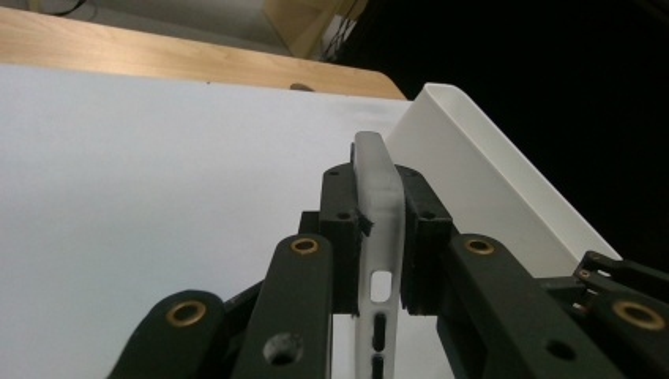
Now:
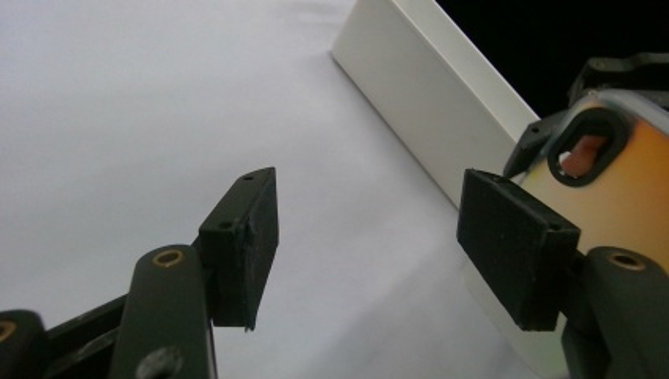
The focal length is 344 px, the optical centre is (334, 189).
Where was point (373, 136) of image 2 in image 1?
hidden
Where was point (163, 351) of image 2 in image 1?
on the gripper
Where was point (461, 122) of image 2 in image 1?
[508, 222]
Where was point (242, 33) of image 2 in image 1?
[306, 130]
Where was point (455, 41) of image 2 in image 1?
[499, 145]
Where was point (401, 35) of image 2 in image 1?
[450, 139]
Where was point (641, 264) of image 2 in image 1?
on the gripper
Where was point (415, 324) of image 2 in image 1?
out of view
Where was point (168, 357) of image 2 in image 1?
on the gripper
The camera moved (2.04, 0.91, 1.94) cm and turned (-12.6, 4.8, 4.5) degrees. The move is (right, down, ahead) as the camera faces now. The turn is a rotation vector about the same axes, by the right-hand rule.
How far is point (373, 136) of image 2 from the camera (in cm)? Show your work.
Same point in image 1: hidden, so can't triangulate
Depth: about 35.5 cm
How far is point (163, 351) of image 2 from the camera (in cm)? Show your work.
Same point in image 1: it moves with the camera, so can't triangulate
Depth: about 4.7 cm
